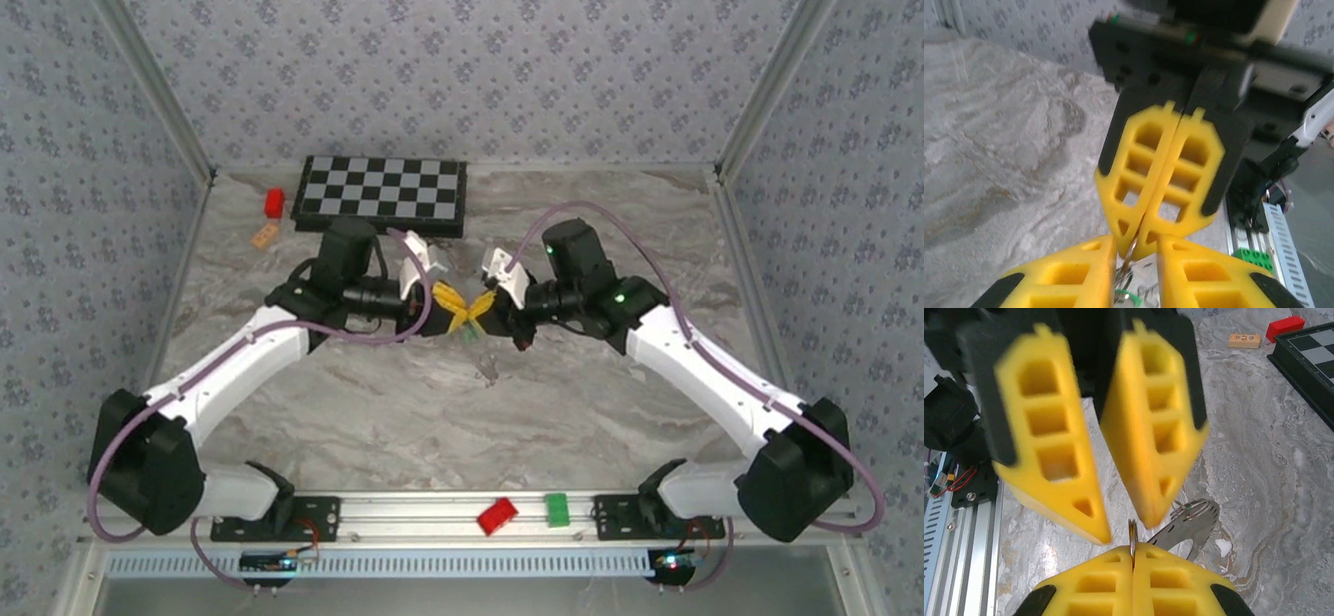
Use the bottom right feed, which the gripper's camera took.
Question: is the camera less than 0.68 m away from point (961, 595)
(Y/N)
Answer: Y

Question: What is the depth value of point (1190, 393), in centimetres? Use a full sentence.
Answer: Along the camera's viewing axis, point (1190, 393) is 8.5 cm out.

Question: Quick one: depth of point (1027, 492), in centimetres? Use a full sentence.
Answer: Point (1027, 492) appears at a camera distance of 6.7 cm.

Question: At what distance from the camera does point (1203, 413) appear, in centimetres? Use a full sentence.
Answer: The range from the camera to point (1203, 413) is 8.6 cm.

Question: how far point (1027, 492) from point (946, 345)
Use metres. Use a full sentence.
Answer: The distance separating point (1027, 492) and point (946, 345) is roughly 0.067 m.

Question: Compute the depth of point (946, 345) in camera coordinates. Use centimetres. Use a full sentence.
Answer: Point (946, 345) is at a depth of 8.9 cm.

